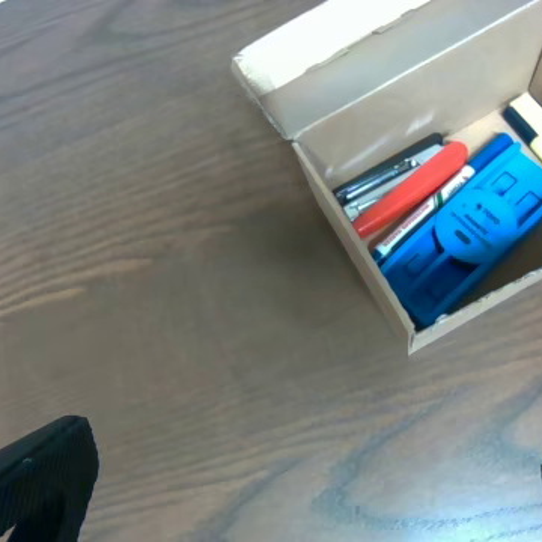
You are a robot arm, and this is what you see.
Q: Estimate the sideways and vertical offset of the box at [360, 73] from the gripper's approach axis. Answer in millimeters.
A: In the gripper frame, pointing the fingers straight at the box at [360, 73] calls for a shift of 38 millimeters right and 41 millimeters up.
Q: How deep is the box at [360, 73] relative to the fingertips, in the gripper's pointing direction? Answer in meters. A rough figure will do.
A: I'd say 0.38 meters.
